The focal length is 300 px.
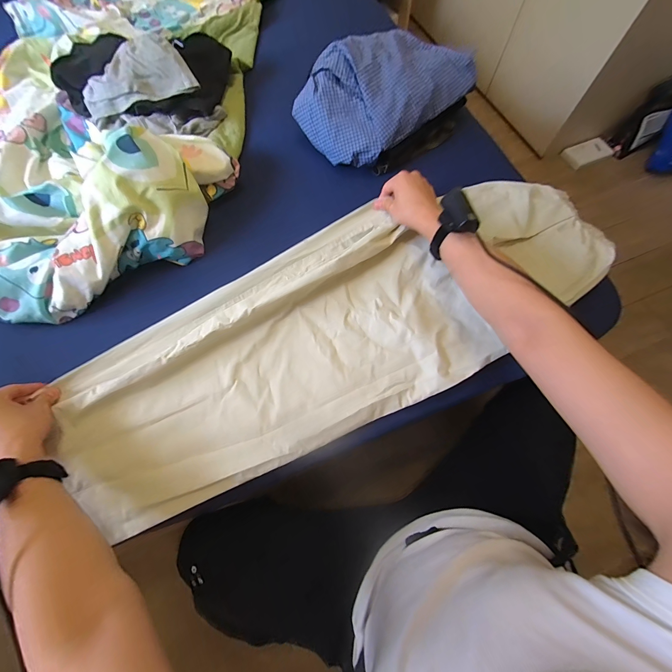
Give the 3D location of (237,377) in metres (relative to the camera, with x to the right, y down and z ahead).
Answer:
(-0.159, 0.067, 0.489)

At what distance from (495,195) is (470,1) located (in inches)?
61.91

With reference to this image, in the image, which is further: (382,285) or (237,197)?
(237,197)

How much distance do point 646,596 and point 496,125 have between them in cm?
190.5

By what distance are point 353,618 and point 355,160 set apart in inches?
32.97

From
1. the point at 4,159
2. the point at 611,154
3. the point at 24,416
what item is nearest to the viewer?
the point at 24,416

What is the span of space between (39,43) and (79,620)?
3.875ft

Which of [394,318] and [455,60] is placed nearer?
[394,318]

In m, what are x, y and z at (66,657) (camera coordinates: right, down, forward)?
(-0.218, 0.259, 0.243)

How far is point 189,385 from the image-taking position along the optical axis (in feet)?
1.588

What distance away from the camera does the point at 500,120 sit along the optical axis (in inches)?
59.06

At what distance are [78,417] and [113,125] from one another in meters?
0.602

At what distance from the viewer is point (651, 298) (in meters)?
1.043

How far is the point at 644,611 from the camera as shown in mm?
202

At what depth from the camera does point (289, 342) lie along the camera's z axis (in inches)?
20.19

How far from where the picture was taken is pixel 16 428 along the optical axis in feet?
1.281

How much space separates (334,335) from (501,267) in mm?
266

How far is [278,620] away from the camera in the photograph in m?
0.565

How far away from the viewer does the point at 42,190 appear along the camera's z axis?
522mm

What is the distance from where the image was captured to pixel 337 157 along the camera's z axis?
644mm

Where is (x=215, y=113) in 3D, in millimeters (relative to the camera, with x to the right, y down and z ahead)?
(-271, -504, 681)

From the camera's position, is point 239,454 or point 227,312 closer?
point 239,454

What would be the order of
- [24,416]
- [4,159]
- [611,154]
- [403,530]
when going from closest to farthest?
1. [24,416]
2. [403,530]
3. [4,159]
4. [611,154]
